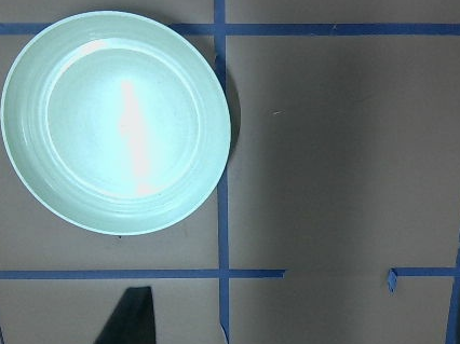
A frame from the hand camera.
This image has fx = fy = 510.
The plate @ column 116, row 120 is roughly 0.196 m across.
